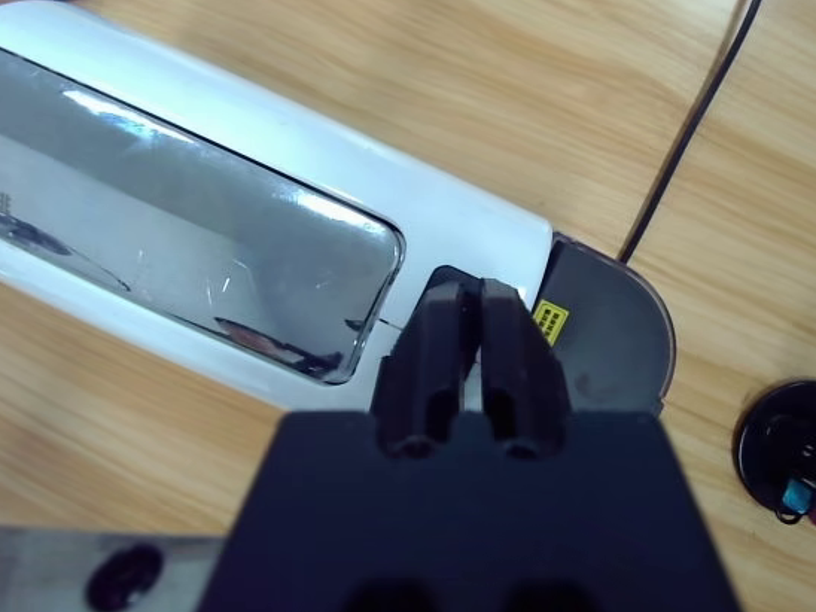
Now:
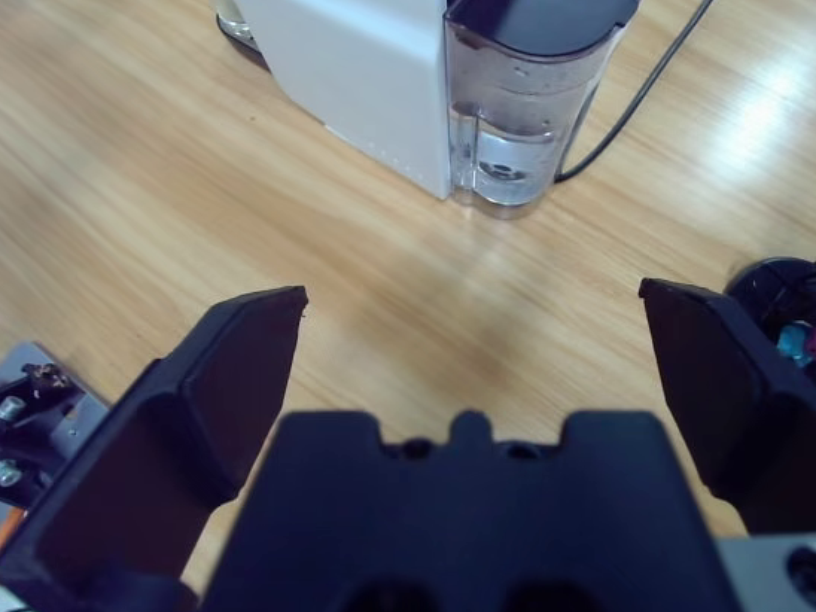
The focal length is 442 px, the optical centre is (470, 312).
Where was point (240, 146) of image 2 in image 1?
hidden
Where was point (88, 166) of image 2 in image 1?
[71, 395]
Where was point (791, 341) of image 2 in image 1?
[798, 492]
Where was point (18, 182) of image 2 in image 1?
[9, 422]
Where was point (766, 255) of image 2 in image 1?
[781, 377]
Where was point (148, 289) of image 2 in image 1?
[187, 512]
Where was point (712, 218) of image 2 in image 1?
[727, 345]
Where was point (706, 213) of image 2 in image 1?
[721, 340]
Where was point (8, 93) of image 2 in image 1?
out of view
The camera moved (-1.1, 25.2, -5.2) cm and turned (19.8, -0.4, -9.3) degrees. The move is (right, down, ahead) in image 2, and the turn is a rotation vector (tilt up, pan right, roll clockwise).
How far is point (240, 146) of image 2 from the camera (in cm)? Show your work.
Match in image 1: hidden, so can't triangulate
Depth ≈ 37.3 cm
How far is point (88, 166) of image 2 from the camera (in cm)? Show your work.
Match in image 1: (71, 395)
Lens distortion: small
With the camera's turn undone = (71, 395) rotated by (-19.8, 0.4, 9.3) degrees = (12, 492)
Parallax in y = 492 - 166 = 326 px
Pixels from centre = 492 - 312 = 180 px
Depth = (focal length * move down - pixels from centre * move ahead) / parallax = (442 * 25.2 - 180 * (-5.2)) / 326 = (11138.4 - (-936)) / 326 = 12074.4 / 326 = 37.0 cm
